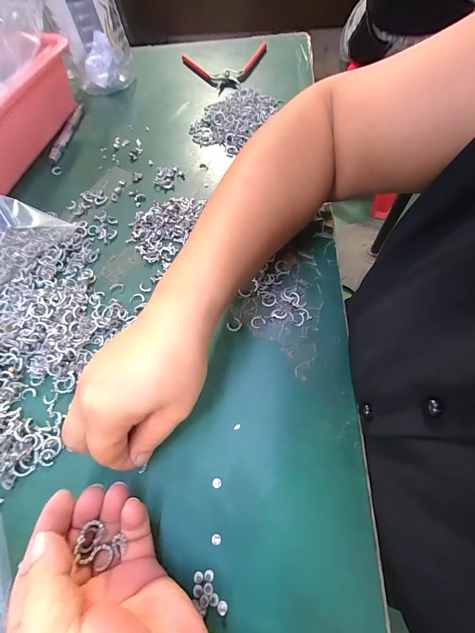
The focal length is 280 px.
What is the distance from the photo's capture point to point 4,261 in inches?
11.29

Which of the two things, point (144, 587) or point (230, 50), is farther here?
point (230, 50)

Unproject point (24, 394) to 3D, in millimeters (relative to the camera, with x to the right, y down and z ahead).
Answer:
(-183, 67, 239)

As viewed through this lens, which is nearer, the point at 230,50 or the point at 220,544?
the point at 220,544

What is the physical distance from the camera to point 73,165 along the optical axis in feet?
1.243

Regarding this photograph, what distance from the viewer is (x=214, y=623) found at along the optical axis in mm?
164

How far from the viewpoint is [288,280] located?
10.53 inches

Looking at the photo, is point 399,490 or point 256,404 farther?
point 256,404

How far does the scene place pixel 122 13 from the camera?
4.570 ft

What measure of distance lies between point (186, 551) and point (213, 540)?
19 mm

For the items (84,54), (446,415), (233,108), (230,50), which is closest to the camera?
(446,415)

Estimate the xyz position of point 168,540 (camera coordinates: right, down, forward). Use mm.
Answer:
(-46, 149, 185)

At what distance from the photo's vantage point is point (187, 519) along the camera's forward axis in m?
0.190

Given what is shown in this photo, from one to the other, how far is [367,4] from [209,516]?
1.334 metres

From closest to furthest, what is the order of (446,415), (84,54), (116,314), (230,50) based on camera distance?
(446,415) < (116,314) < (84,54) < (230,50)

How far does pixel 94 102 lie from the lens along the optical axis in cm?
44.8

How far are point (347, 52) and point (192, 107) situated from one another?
101.5 centimetres

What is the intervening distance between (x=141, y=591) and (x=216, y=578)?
49mm

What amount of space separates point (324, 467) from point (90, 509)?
153mm

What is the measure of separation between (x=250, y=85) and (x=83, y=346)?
452 millimetres

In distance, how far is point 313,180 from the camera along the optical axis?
21.2 cm

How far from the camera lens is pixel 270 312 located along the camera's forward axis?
253 millimetres

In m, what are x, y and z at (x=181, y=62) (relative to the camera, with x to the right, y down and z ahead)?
(-0.096, -0.434, 0.475)
